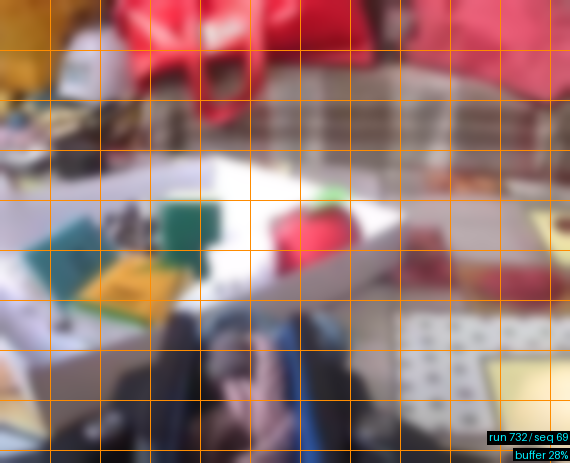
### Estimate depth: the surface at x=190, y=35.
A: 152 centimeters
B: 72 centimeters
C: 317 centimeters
B

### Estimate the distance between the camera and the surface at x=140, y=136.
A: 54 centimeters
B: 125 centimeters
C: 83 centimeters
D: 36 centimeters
C

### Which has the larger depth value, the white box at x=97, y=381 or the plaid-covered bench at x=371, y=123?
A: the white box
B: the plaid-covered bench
B

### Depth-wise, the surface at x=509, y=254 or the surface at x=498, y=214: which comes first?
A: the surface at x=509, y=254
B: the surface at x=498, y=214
A

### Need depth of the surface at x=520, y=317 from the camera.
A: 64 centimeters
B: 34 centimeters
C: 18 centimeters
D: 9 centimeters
B

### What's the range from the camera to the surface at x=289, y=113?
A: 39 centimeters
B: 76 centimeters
B

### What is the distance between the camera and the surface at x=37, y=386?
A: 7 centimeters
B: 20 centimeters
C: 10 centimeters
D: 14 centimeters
B

